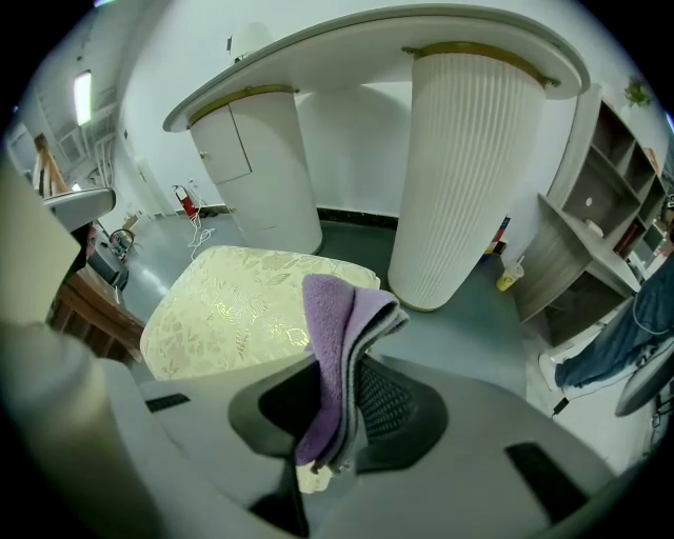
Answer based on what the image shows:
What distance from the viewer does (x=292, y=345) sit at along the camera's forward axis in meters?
0.13

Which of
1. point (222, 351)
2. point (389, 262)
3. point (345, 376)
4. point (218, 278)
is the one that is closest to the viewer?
point (345, 376)

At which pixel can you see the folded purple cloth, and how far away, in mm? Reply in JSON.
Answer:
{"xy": [340, 326], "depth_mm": 95}

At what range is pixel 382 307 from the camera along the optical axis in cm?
9.9

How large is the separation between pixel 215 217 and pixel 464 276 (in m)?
2.11

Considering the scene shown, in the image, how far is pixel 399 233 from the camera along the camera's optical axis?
47.7cm

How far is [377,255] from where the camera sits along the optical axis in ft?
2.64

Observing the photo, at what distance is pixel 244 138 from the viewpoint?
34.1 centimetres

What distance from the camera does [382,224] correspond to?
2.997 feet

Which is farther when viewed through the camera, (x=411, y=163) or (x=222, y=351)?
(x=411, y=163)

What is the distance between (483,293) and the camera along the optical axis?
57.3 centimetres

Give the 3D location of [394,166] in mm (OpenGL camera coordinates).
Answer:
(269, 514, -651)

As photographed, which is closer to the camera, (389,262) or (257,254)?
(257,254)

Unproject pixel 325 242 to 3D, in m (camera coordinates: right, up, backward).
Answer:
(-0.069, 0.184, -0.902)

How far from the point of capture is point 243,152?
369mm

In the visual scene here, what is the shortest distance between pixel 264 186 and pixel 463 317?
88.6cm

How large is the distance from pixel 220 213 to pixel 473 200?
6.734ft

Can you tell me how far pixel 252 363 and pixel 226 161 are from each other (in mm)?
569

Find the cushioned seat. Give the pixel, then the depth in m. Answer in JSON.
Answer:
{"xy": [243, 306], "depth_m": 0.161}
